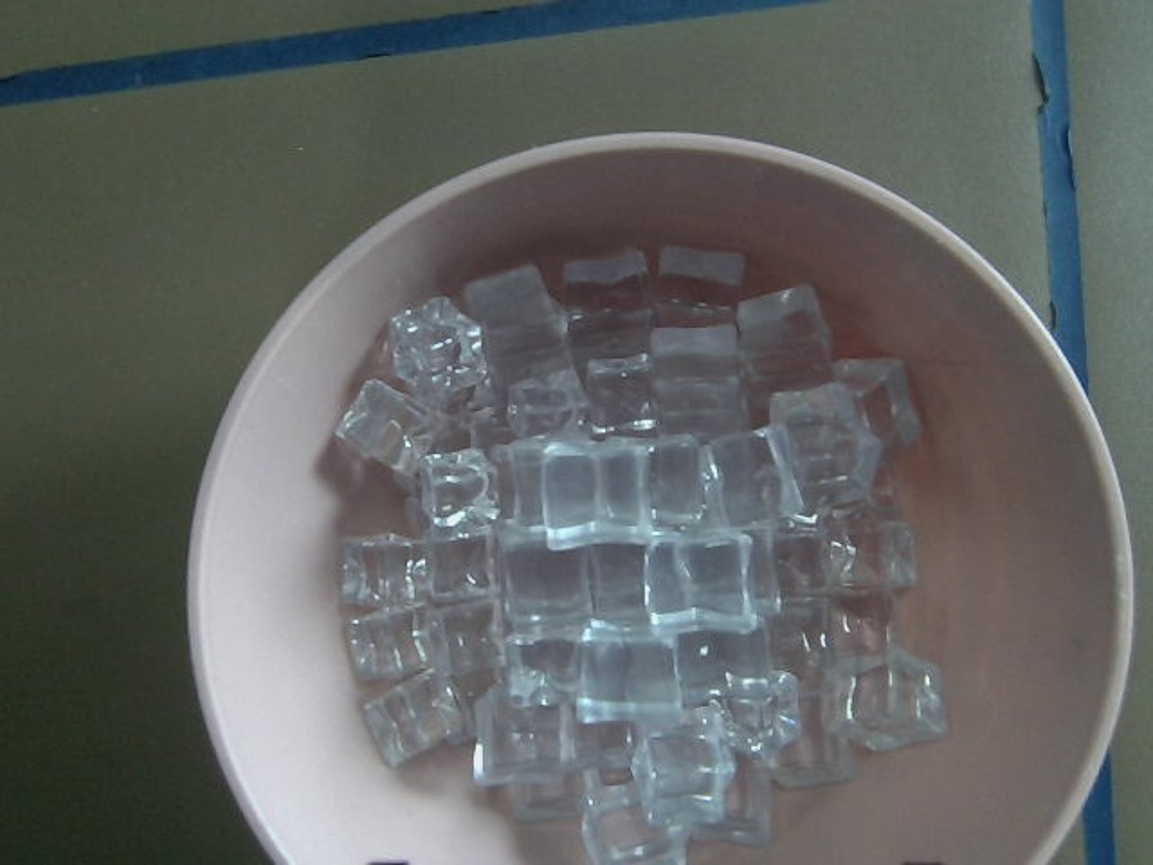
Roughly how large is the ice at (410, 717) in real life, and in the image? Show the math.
Actual span ≈ 2.4 cm
Opposite edges: (374, 736), (454, 696)
Span in the image = √((454 - 374)² + (736 - 696)²) = 89 px
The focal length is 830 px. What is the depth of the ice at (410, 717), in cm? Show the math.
Depth = focal length × actual span / span in the image = 830 × 2.4 / 89 = 22.4 cm
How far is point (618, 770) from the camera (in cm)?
22.8
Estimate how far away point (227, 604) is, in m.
0.191
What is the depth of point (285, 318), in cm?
17.6
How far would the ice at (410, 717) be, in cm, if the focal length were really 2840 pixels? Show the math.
Depth = focal length × actual span / span in the image = 2840 × 2.4 / 89 = 76.6 cm
